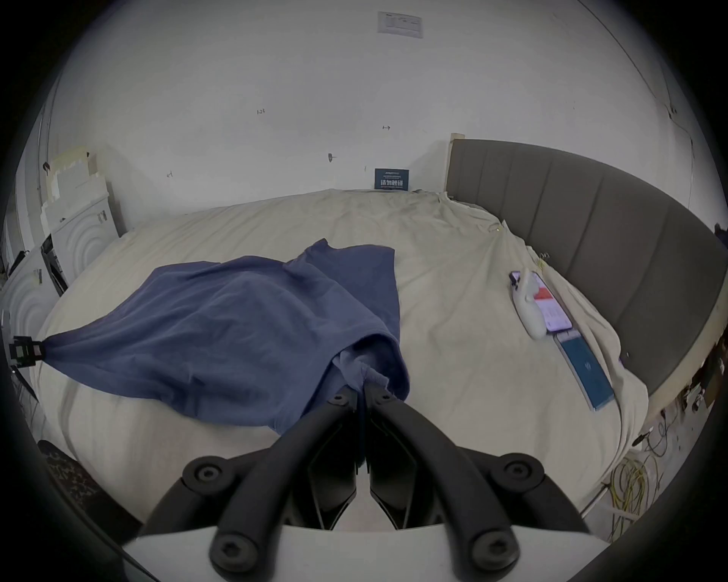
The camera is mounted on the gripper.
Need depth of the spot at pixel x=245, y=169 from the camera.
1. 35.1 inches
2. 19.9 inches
1. 35.1 inches
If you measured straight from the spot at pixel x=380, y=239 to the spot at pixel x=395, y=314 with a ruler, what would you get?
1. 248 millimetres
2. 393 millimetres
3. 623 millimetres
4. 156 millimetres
1. 248 millimetres
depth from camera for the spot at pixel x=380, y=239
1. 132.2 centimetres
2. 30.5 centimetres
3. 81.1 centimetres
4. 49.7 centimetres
4. 49.7 centimetres
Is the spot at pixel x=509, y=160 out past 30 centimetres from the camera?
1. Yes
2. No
1. Yes
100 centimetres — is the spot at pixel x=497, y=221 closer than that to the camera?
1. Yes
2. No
1. Yes
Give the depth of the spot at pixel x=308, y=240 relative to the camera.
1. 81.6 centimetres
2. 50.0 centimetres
2. 50.0 centimetres
